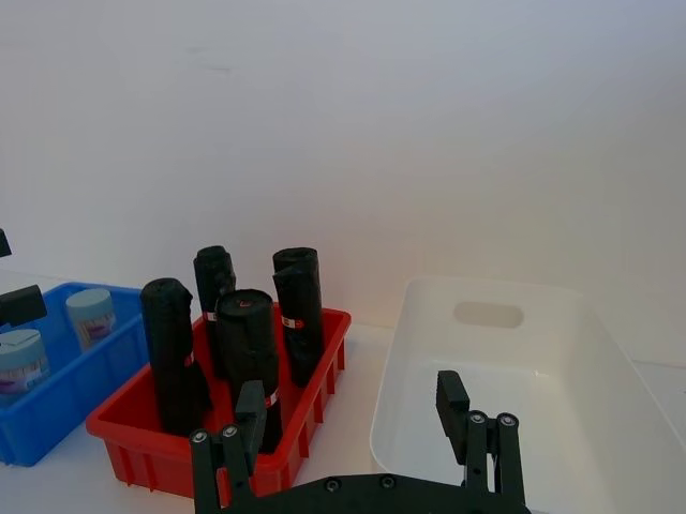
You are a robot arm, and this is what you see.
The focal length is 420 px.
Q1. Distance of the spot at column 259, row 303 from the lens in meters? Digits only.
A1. 0.343

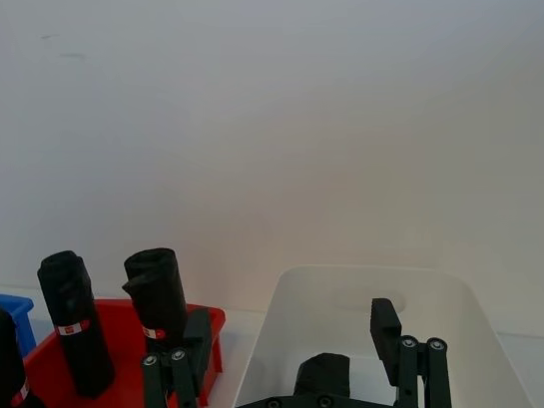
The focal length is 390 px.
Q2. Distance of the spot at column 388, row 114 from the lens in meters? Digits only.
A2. 0.420

